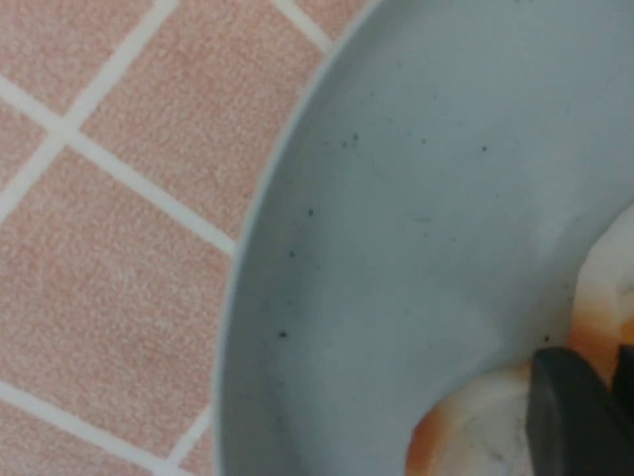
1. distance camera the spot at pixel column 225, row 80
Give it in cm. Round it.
11 cm
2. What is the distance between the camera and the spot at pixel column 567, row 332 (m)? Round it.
0.13 m
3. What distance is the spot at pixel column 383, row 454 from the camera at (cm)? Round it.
13 cm
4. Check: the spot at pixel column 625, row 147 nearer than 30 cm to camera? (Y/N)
Y
